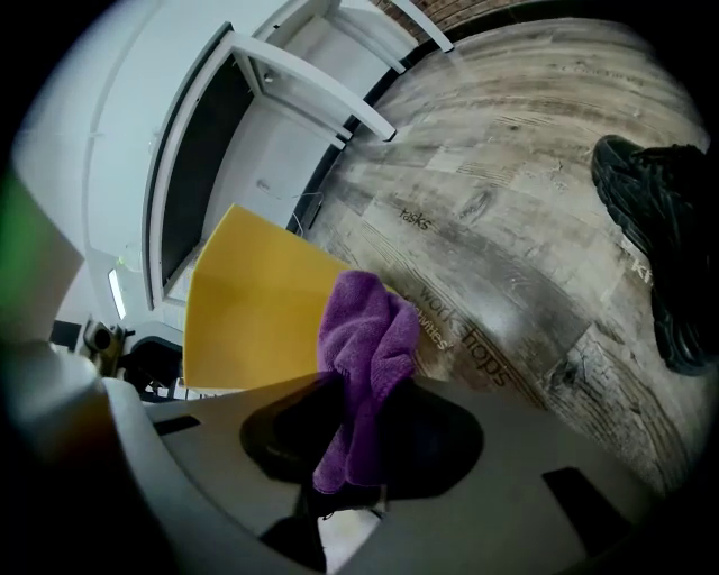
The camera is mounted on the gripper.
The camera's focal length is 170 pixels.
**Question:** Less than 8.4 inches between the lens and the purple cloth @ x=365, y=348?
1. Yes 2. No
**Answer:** 1

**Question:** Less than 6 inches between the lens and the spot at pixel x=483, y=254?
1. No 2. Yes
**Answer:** 1

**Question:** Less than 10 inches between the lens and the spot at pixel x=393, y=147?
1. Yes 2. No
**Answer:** 2

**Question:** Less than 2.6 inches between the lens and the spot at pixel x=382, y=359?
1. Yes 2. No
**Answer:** 2

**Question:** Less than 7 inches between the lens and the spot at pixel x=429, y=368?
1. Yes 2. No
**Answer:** 2

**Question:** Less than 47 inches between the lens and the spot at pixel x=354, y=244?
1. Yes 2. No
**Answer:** 1

